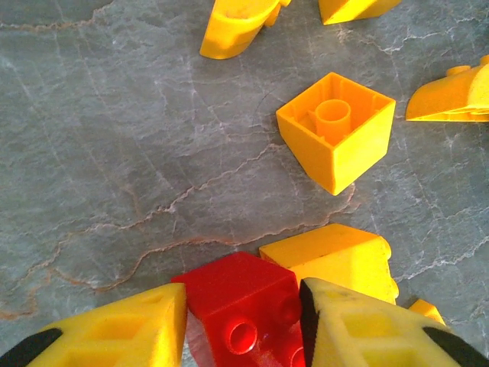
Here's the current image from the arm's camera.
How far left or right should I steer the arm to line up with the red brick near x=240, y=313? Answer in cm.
Left 0.1 cm.
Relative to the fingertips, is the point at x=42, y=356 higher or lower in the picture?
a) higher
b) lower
b)
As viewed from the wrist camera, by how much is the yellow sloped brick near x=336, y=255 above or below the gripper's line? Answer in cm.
Up 0.5 cm.
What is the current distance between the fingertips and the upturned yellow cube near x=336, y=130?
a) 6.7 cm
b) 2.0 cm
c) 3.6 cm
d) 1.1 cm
a)
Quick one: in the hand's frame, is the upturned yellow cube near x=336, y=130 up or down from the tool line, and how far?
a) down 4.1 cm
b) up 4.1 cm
b)
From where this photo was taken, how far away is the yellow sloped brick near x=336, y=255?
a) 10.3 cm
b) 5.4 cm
a)
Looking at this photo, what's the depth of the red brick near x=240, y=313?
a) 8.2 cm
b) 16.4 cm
a)
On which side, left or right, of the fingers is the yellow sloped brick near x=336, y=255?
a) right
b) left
a)
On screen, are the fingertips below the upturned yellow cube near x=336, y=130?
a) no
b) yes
b)
